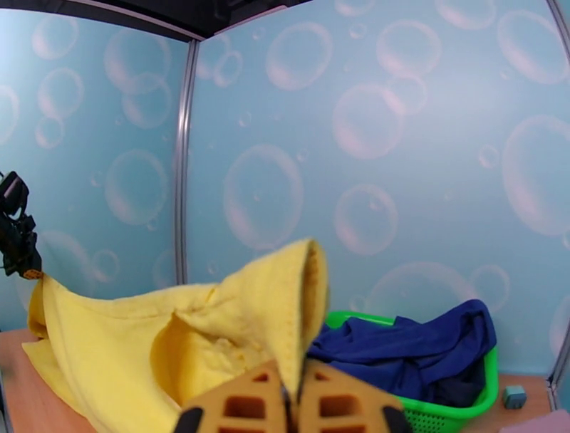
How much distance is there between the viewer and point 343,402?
0.228ft

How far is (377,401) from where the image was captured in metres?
0.063

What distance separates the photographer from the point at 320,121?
71.7 centimetres

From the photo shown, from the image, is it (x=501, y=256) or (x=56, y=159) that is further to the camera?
(x=56, y=159)

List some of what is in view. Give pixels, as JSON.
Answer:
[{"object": "basket", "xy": [467, 406]}, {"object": "yellow cloth", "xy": [235, 320]}]

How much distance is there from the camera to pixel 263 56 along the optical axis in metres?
0.809

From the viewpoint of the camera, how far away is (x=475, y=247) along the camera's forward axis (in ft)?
1.731

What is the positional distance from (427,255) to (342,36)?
0.587 meters

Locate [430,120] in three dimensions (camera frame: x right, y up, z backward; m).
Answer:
(0.297, 0.224, -0.569)

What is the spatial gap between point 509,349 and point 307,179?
642mm

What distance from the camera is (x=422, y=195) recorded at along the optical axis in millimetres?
591

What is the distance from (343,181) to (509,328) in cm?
52.0

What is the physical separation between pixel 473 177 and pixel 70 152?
1.048 metres

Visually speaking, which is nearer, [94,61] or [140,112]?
[94,61]

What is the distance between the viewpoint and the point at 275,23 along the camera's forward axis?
30.74 inches

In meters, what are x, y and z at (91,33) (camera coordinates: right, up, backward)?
(-0.665, 0.624, -0.632)

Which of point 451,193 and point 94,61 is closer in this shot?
point 451,193

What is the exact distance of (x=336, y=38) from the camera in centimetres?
67.8
